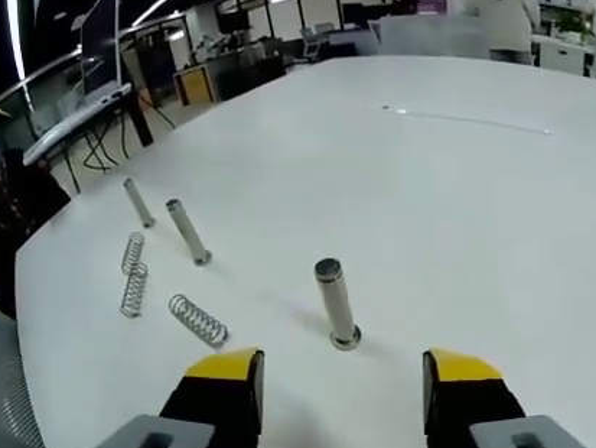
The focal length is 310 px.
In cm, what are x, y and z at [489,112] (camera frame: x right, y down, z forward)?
(28.1, -16.9, 36.7)

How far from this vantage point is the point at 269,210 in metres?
0.282

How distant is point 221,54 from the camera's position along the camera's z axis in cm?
464.0

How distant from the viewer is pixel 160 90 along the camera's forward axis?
5429 mm

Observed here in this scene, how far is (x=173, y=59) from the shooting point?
17.517 feet

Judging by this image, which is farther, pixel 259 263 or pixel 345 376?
pixel 259 263

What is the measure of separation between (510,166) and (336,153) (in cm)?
19.3

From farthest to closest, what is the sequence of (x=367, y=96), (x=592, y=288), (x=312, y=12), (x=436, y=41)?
(x=312, y=12) → (x=436, y=41) → (x=367, y=96) → (x=592, y=288)

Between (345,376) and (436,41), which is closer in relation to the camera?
(345,376)

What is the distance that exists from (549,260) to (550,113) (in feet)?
1.156

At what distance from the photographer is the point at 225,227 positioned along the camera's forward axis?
27.7 cm

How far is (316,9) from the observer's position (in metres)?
4.860

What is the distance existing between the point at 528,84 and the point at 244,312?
27.27 inches

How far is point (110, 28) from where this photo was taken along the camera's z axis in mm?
421

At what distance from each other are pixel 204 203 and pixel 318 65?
2.758 ft

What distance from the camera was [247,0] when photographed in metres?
4.928

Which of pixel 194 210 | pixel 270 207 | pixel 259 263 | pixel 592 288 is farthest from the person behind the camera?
pixel 194 210

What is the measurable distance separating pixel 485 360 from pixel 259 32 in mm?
6390

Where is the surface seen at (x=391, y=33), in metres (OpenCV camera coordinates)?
(0.348, -0.754, 0.998)

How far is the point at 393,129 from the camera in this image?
37.2cm

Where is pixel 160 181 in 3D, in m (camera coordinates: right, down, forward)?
(-0.206, -0.062, 0.421)

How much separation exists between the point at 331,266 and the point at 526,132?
0.350 meters
